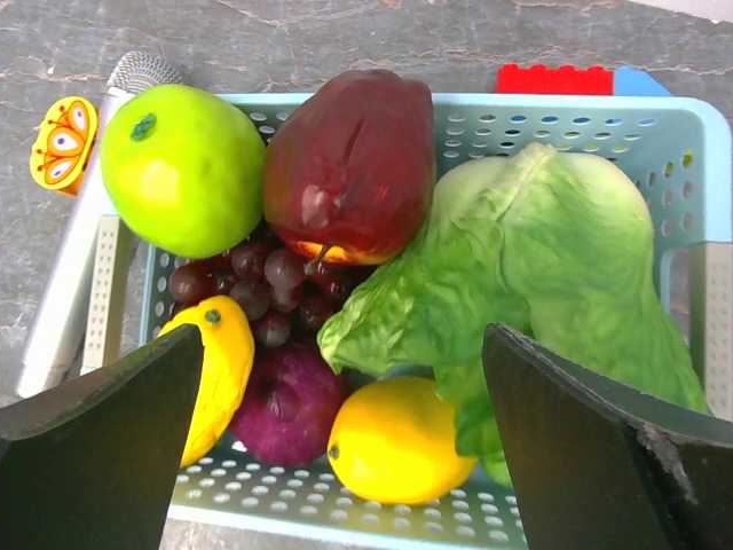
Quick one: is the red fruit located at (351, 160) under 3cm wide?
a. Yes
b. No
b
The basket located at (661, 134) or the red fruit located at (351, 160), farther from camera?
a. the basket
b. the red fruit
a
